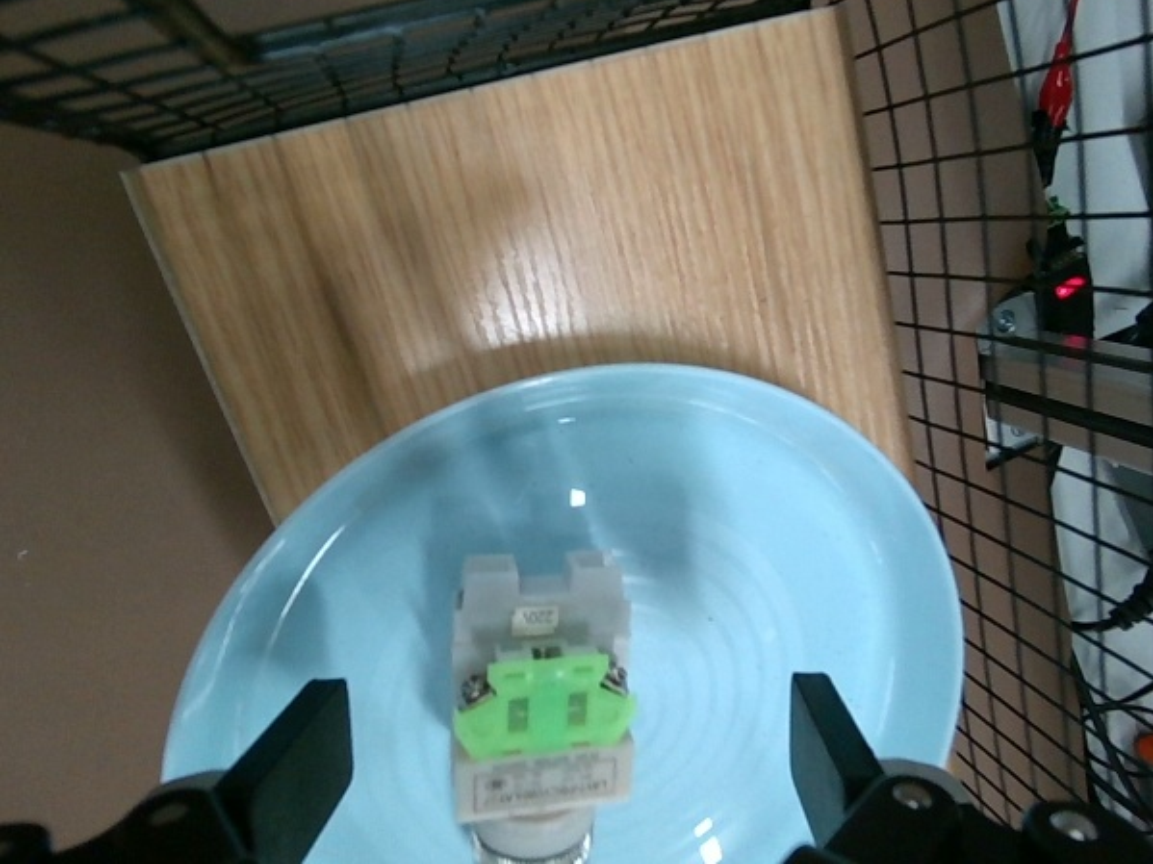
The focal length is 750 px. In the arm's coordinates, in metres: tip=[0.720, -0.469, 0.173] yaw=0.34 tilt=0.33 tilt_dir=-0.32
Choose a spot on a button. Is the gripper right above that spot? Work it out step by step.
Button: pixel (545, 701)
Where the gripper would land: (575, 692)
Offset right in the image ≈ -0.007 m
Offset up in the image ≈ 0.004 m
Image right, in the arm's axes = (cos(yaw), sin(yaw)) = (cos(0.34), sin(0.34)) = (0.943, 0.333)
Image up, in the arm's axes = (-sin(yaw), cos(yaw)) = (-0.333, 0.943)
Move = offset right · image right + offset up · image up = -0.007 · (0.943, 0.333) + 0.004 · (-0.333, 0.943) = (-0.008, 0.001) m
Target = tip + move = (0.720, -0.469) + (-0.008, 0.001) = (0.712, -0.468) m
Distance to move = √((-0.008)² + 0.001²) = 0.008 m
Lined up (within 0.02 m)? 0.008 < 0.02, so yes
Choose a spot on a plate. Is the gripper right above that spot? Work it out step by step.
Plate: pixel (772, 535)
Where the gripper would land: (575, 692)
Offset right in the image ≈ 0.055 m
Offset up in the image ≈ 0.022 m
Image right, in the arm's axes = (cos(yaw), sin(yaw)) = (cos(0.34), sin(0.34)) = (0.943, 0.333)
Image up, in the arm's axes = (-sin(yaw), cos(yaw)) = (-0.333, 0.943)
Move = offset right · image right + offset up · image up = 0.055 · (0.943, 0.333) + 0.022 · (-0.333, 0.943) = (0.045, 0.039) m
Target = tip + move = (0.720, -0.469) + (0.045, 0.039) = (0.765, -0.430) m
Distance to move = √(0.045² + 0.039²) = 0.060 m
Lined up (within 0.02 m)? 0.060 ≥ 0.02, so no
